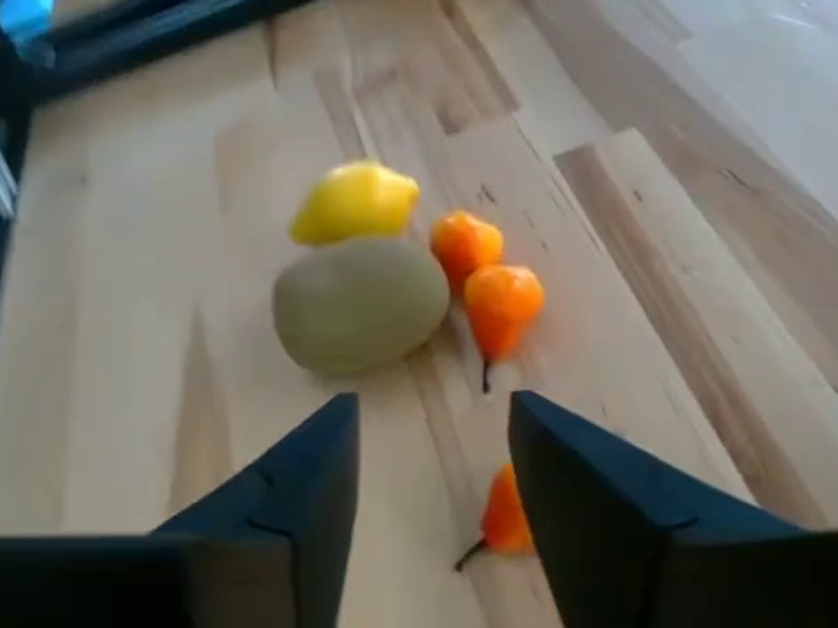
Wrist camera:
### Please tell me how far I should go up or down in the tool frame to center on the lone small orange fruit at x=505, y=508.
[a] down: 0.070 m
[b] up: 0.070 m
a

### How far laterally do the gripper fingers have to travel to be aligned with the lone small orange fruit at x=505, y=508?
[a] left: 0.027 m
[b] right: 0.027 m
b

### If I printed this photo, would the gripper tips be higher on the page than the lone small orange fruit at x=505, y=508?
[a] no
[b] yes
b

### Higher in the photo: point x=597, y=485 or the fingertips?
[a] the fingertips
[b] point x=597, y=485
a

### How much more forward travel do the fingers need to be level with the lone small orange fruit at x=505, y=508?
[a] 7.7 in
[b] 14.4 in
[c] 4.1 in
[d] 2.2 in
d

